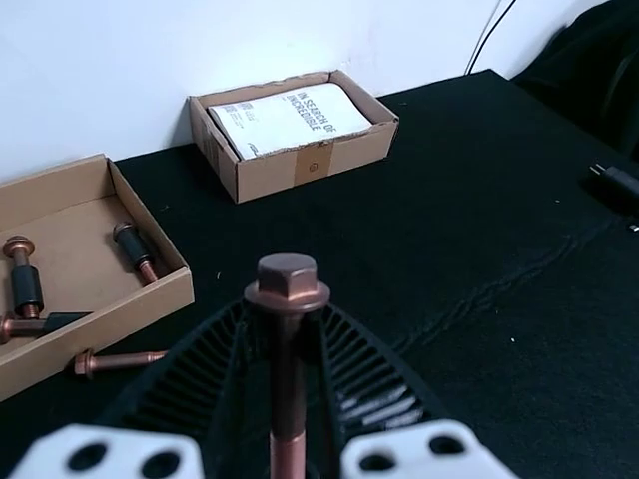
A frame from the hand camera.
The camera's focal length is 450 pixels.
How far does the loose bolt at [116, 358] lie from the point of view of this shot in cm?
28.8
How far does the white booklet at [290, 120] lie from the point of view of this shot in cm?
43.6
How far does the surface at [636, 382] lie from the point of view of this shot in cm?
34.1
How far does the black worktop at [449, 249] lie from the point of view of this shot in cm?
40.6
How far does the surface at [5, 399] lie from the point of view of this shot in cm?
27.2
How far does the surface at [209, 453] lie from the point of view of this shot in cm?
7.6
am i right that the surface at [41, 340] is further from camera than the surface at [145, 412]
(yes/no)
yes
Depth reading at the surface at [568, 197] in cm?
48.0
